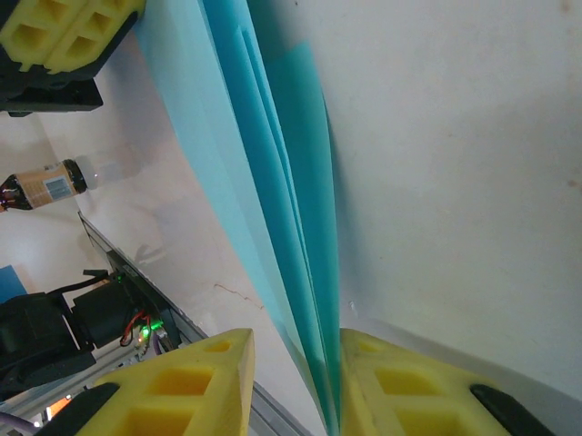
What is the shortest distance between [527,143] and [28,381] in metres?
0.420

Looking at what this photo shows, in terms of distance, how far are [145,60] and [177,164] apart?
1.88 inches

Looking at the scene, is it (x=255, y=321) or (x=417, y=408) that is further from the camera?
(x=255, y=321)

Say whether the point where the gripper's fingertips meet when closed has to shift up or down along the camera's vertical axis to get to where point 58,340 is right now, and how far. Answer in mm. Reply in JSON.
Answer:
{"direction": "down", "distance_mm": 83}

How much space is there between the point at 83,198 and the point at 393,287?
1.761ft

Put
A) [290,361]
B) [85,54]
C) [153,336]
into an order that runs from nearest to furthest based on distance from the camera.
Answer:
1. [85,54]
2. [290,361]
3. [153,336]

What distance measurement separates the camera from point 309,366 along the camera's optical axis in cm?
8.4

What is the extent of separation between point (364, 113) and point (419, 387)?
5.8cm

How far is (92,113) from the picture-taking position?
0.274 m

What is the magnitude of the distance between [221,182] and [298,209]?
5.5cm

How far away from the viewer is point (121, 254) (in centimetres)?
44.0

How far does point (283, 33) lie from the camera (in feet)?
0.280

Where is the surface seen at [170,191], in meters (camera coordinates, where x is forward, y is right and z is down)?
(0.199, -0.066, -0.015)

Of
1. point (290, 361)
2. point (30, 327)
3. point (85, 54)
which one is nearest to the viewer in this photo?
point (85, 54)

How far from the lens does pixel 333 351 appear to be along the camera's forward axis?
0.270 feet

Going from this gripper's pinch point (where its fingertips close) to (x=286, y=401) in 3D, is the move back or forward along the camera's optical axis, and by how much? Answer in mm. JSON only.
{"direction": "forward", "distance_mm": 95}

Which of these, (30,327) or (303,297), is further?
(30,327)

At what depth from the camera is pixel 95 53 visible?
0.136 m

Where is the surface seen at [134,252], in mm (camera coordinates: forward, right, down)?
(365, -159, 35)

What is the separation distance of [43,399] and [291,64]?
0.671m

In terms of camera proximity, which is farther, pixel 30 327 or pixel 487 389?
pixel 30 327

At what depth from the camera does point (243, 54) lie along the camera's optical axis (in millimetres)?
83

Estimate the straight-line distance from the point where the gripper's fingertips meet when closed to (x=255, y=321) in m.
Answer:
0.087

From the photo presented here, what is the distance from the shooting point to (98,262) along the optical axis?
0.690 metres

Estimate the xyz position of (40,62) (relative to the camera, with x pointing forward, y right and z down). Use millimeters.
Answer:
(123, -86, -54)

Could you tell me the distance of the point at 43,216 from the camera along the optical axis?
613 mm

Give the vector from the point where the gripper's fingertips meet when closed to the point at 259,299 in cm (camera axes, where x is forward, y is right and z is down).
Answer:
(6.9, -1.5, 0.3)
